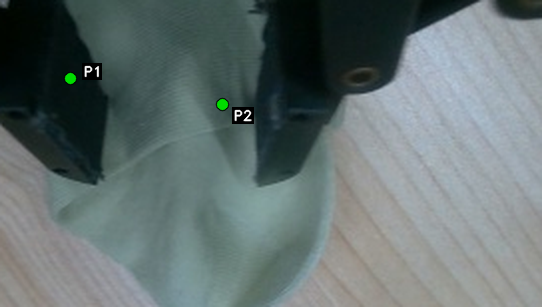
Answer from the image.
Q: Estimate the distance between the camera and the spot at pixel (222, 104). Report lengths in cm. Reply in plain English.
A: 9.3 centimetres or so.
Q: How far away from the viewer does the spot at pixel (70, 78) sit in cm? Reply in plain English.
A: Close to 7.5 centimetres.
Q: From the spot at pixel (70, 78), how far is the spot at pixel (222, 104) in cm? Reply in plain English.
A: 3.1 centimetres
